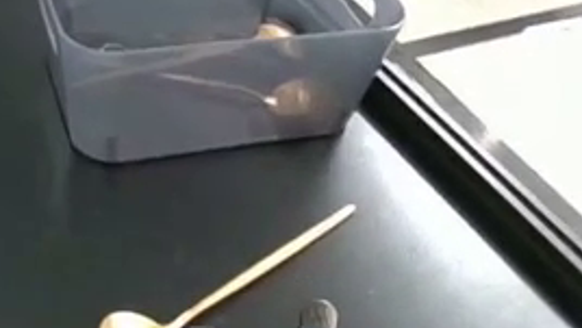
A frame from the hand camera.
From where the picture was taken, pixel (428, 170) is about 45.1 centimeters away.
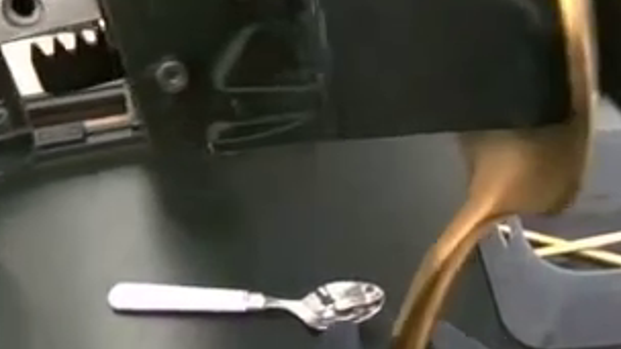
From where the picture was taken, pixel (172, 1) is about 10.8 centimeters away.
